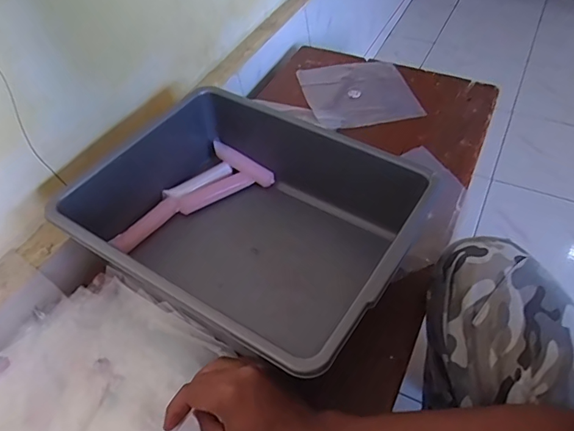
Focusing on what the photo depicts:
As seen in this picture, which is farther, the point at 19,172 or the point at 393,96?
the point at 393,96

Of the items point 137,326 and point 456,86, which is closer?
point 137,326

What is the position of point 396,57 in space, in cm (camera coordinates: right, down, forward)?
(36.2, -52.0, 154.9)

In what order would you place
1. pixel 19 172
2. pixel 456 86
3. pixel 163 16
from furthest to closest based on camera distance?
pixel 456 86
pixel 163 16
pixel 19 172

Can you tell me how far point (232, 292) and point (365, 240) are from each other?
20.0 cm

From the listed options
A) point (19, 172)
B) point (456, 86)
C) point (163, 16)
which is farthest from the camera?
point (456, 86)

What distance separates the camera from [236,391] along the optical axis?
16.34 inches

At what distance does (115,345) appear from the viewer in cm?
55.5

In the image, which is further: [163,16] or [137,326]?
[163,16]

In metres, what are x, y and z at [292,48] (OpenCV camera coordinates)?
(0.012, -0.364, 1.029)

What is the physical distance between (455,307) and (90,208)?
0.458 meters

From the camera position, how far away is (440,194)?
694mm

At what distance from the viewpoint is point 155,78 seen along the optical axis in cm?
75.0

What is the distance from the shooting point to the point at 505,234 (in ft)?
3.671

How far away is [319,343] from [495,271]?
218 mm

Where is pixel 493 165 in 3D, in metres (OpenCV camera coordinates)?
(0.503, -0.121, 1.143)

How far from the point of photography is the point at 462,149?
2.558 ft

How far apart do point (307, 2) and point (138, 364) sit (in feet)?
2.970

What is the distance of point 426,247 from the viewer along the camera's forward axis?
636 millimetres

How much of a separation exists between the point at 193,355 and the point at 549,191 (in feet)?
3.082

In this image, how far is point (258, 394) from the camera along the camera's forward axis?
1.384 feet

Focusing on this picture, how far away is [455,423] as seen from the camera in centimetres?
41.1

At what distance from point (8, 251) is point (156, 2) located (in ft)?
1.366
